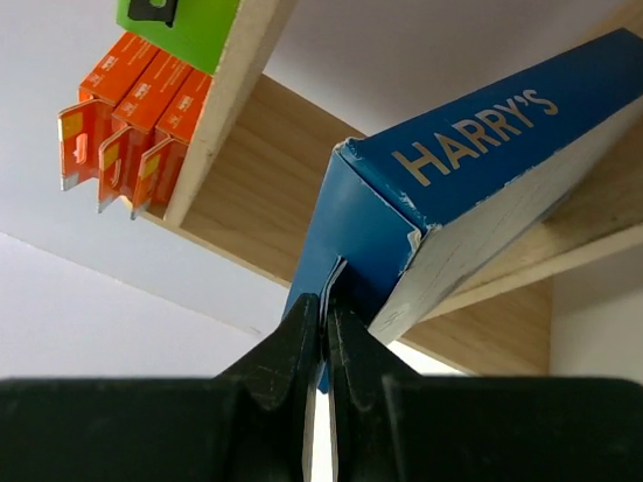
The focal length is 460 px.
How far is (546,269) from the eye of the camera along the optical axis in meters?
0.28

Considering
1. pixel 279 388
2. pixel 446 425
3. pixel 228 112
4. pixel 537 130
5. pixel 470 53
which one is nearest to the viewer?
pixel 446 425

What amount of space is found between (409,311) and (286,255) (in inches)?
10.65

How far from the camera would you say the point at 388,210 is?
0.339 feet

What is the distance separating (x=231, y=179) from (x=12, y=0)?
37.4cm

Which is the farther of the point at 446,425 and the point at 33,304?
the point at 33,304

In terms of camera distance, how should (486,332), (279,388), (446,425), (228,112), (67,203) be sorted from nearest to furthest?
(446,425)
(279,388)
(228,112)
(486,332)
(67,203)

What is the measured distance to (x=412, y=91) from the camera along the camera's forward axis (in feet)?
1.54

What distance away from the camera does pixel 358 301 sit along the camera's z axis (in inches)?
5.03

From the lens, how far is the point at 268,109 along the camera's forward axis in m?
0.46

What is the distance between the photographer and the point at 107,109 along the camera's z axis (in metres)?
0.29

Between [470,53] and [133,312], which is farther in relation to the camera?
[133,312]

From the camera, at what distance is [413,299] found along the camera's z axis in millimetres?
138

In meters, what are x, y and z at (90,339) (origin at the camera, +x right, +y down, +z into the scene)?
(-0.479, 0.203, 0.950)

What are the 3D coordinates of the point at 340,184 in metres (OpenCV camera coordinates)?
(0.005, -0.014, 0.112)

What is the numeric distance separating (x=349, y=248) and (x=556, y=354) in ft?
1.54

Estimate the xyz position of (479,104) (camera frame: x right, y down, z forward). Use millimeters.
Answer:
(45, -39, 129)

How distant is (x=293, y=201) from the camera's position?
433mm

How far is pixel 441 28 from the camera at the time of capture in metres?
0.41

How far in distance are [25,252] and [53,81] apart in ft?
1.64

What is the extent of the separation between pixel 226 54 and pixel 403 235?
151mm

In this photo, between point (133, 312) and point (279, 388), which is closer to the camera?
point (279, 388)

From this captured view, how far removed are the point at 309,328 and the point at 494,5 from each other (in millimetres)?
380
